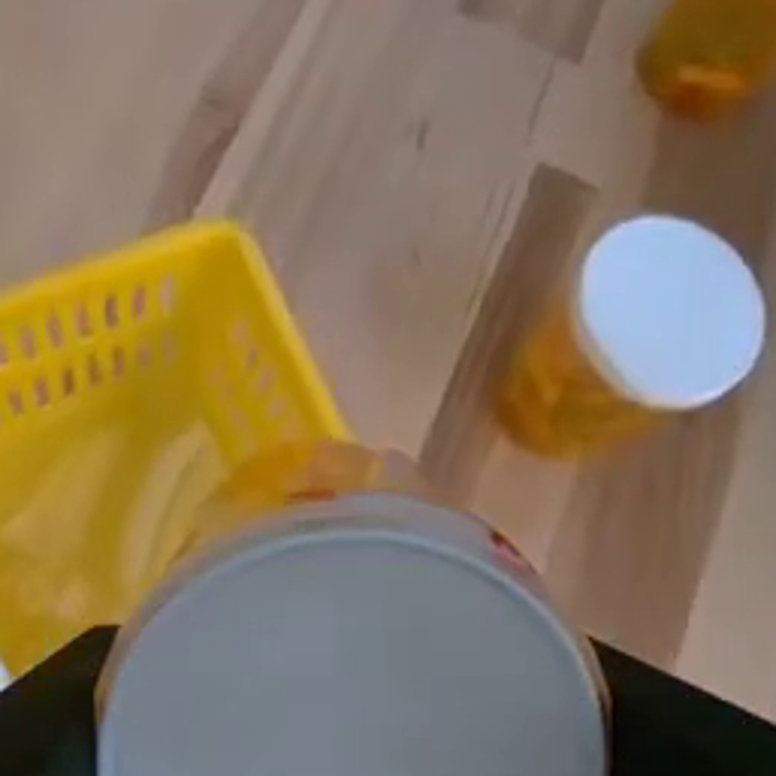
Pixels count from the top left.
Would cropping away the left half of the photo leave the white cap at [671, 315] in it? yes
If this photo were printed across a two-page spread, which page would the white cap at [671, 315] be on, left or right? right
